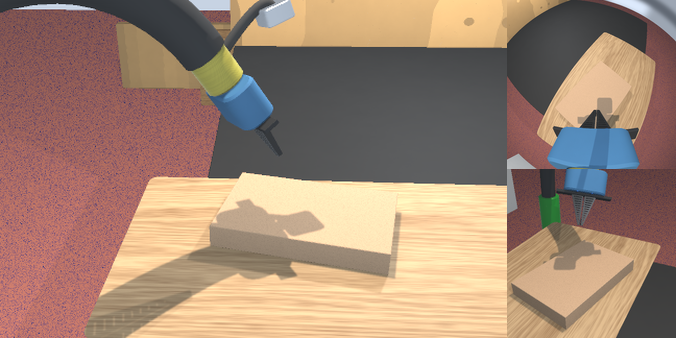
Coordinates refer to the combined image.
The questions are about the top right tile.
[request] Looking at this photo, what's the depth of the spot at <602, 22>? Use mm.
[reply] Approximately 474 millimeters
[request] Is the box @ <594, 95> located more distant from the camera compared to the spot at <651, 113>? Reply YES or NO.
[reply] NO
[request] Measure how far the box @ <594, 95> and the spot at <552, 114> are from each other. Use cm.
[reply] Approximately 18.2 centimeters
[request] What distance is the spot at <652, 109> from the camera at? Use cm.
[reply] Approximately 98.8 centimeters
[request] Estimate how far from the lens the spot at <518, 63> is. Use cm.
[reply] Approximately 33.7 centimeters
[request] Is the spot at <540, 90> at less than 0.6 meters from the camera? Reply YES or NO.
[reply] YES
